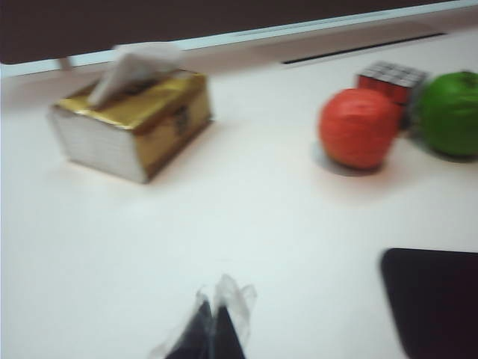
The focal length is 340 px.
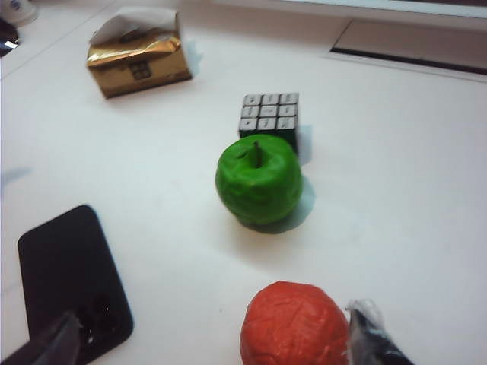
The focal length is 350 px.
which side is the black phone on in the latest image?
Left.
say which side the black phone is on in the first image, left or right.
Right.
